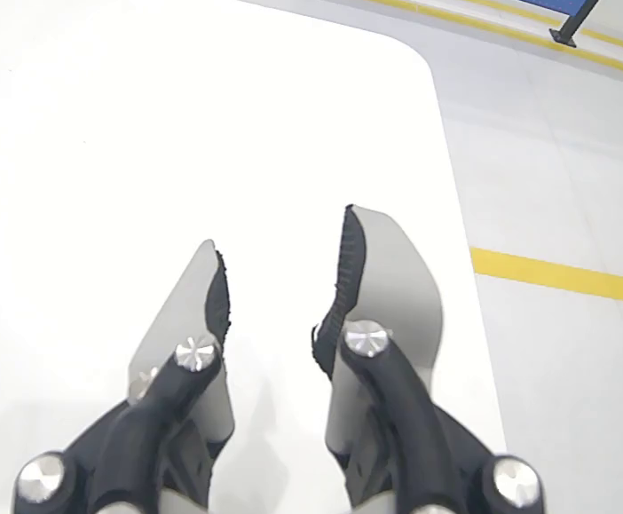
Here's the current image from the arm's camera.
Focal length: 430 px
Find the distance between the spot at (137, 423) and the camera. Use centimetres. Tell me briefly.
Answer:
The depth of the spot at (137, 423) is 7.0 cm.
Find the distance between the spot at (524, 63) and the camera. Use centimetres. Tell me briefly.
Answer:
The depth of the spot at (524, 63) is 208.2 cm.
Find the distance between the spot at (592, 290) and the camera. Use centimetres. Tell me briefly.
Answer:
The depth of the spot at (592, 290) is 134.1 cm.
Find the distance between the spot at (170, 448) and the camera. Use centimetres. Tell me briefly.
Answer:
The depth of the spot at (170, 448) is 7.4 cm.
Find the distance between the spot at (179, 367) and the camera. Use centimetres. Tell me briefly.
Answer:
The depth of the spot at (179, 367) is 8.0 cm.
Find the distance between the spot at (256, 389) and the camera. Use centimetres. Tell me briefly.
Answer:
The depth of the spot at (256, 389) is 21.4 cm.
